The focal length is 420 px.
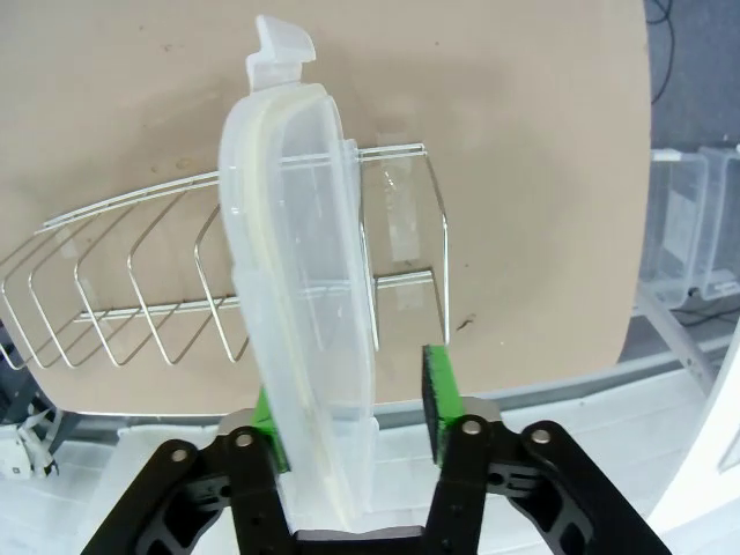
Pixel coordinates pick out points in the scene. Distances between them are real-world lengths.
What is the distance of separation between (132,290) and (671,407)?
175.3cm

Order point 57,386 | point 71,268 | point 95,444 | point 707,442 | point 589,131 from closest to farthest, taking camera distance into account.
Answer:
point 589,131
point 71,268
point 57,386
point 707,442
point 95,444

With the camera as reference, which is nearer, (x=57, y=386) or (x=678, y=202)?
(x=57, y=386)

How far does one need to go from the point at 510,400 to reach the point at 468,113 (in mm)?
1519

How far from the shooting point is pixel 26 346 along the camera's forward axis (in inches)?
13.05

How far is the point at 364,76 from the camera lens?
22.4cm

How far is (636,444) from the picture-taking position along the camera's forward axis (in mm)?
1214

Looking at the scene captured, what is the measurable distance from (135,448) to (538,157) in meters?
1.893

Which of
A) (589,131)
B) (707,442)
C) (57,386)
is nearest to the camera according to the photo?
(589,131)

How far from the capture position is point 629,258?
0.278 meters

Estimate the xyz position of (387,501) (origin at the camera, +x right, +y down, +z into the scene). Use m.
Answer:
(0.057, 0.705, 1.255)

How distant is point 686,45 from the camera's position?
86.7cm

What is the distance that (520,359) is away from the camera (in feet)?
1.063

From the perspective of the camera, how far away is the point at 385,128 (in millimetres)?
240

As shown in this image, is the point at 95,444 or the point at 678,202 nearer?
the point at 678,202

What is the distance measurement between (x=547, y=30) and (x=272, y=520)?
0.270 metres

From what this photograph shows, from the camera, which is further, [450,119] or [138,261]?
[138,261]

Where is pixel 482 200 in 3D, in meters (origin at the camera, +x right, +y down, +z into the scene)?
(0.072, -0.054, 0.261)

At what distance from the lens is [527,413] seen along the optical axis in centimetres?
148.1

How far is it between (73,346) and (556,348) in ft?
1.419

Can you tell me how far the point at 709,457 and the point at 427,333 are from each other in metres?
0.506

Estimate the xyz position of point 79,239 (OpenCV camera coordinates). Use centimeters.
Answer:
(-22.8, -3.6, 27.3)

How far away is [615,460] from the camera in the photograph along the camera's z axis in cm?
118.5
